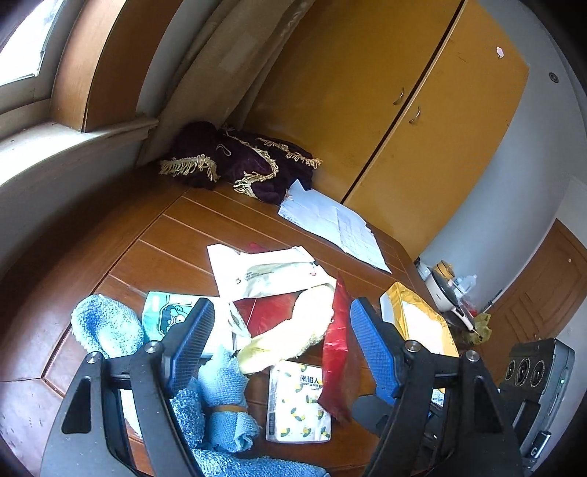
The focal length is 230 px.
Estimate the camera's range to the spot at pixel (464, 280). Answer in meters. ~1.352 meters
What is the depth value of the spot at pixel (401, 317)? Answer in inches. ~10.6 inches
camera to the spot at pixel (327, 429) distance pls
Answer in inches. ~5.3 inches
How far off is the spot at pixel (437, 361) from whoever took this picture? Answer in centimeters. ~6.3 centimeters
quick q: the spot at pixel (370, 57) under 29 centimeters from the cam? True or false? false
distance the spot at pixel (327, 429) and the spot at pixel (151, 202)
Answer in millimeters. ~336 millimeters
